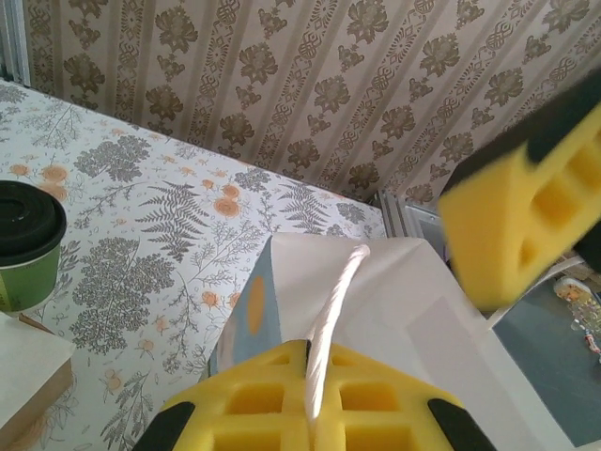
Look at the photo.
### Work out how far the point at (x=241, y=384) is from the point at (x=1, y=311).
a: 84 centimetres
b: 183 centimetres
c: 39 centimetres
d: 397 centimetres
c: 39 centimetres

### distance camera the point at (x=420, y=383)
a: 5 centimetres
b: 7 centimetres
b: 7 centimetres

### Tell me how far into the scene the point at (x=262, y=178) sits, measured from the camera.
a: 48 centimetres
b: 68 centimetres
b: 68 centimetres

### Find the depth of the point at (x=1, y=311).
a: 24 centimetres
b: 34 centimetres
b: 34 centimetres

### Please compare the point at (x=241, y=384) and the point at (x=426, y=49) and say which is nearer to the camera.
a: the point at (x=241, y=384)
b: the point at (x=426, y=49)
a: the point at (x=241, y=384)

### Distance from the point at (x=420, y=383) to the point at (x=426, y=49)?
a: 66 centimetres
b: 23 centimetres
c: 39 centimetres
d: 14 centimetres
a: 66 centimetres

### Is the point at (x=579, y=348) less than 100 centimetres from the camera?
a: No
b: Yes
b: Yes

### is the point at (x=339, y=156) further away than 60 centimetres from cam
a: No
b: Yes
b: Yes

